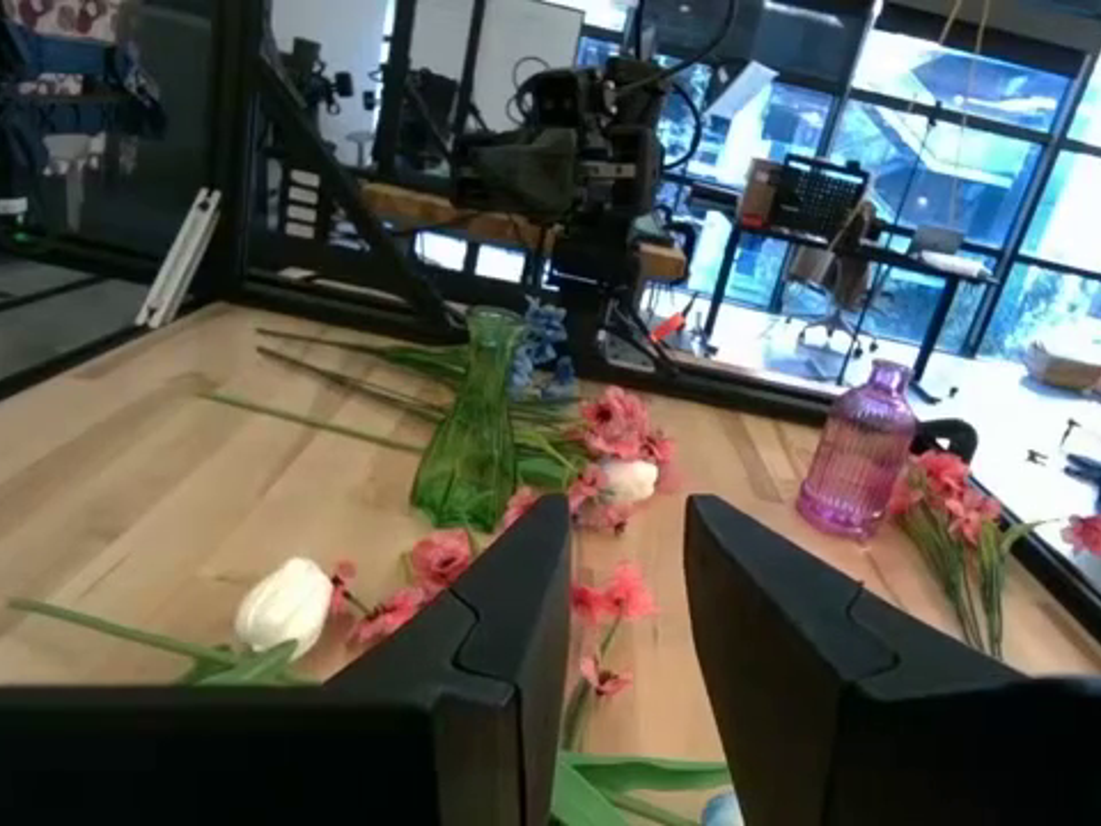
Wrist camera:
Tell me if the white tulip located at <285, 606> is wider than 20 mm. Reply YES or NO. YES
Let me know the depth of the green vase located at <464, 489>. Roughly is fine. ~50 cm
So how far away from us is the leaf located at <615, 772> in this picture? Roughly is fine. ~30 cm
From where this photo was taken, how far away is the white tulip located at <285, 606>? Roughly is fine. ~31 cm
